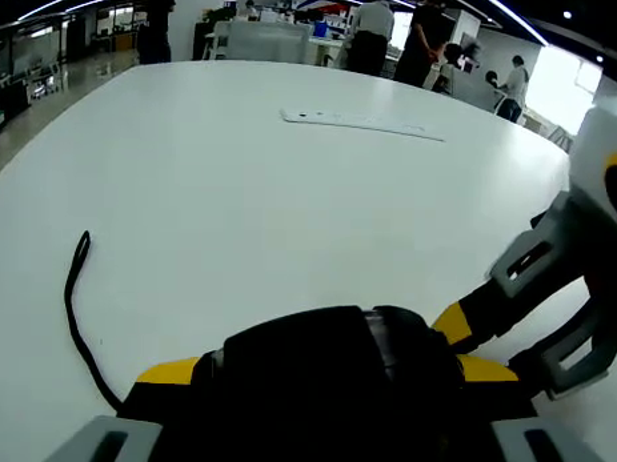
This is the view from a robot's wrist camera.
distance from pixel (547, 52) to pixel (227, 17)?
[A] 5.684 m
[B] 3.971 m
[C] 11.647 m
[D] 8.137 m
A
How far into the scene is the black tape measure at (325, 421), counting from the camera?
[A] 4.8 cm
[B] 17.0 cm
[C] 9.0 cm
A
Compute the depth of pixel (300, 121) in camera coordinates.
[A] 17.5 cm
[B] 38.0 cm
B
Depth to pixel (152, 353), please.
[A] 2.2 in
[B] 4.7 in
B
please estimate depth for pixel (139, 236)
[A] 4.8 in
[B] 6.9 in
B
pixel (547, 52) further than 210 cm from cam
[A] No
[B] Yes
B
